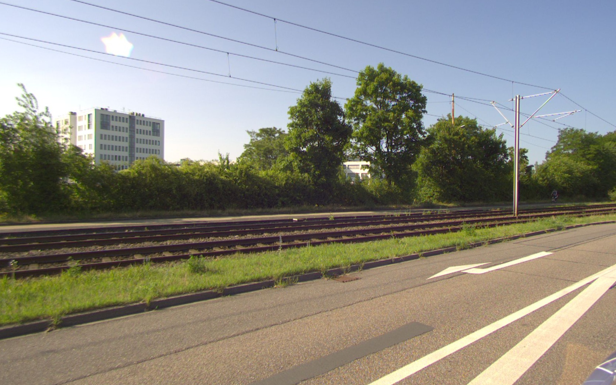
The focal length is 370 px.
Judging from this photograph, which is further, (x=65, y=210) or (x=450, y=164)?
(x=450, y=164)

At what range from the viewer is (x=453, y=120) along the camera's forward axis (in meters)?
39.1

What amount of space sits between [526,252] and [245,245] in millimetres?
7460

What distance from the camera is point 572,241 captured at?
35.3ft

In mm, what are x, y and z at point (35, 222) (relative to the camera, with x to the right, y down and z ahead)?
(-11865, 1278, 16216)

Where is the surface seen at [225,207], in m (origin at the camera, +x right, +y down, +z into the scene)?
(-5.03, 0.89, 22.41)

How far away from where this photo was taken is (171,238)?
37.9ft

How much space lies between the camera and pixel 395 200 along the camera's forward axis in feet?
104

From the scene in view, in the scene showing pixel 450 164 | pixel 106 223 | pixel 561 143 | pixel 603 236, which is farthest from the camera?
pixel 561 143

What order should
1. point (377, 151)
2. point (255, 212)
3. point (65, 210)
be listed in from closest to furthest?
point (65, 210) < point (255, 212) < point (377, 151)

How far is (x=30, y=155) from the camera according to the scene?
57.6ft

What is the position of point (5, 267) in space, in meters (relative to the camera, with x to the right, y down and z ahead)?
(-6.21, 1.48, 7.66)

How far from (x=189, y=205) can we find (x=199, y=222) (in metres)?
5.89

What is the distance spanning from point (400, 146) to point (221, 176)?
17540 millimetres

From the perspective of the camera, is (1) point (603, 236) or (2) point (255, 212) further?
(2) point (255, 212)

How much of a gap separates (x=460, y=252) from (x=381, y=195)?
21.8m

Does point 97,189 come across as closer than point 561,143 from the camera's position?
Yes

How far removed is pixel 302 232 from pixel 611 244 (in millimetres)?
9295

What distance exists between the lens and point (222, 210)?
22.6 m

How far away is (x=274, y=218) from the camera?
61.6 ft

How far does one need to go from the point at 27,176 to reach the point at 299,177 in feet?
50.0

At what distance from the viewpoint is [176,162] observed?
71.1ft

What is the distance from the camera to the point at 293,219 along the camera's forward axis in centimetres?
1736
